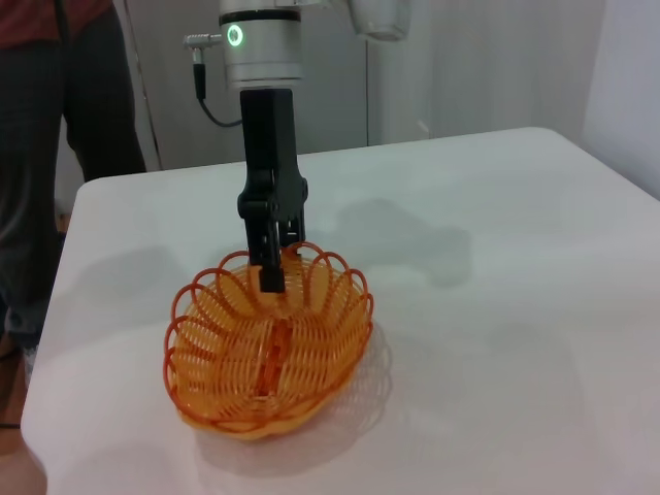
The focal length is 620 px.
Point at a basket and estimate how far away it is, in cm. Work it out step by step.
Pixel: (258, 360)
Edge pixels: (165, 358), (373, 326)
Size in pixels = √((373 - 165)² + (358 - 326)²) = 210 px
Physical size ≈ 14.5 cm
Depth = focal length × physical size / size in pixels = 620 × 14.5 / 210 = 42.8 cm
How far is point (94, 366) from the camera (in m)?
0.460
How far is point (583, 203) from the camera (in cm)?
67.3
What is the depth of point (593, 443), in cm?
40.1
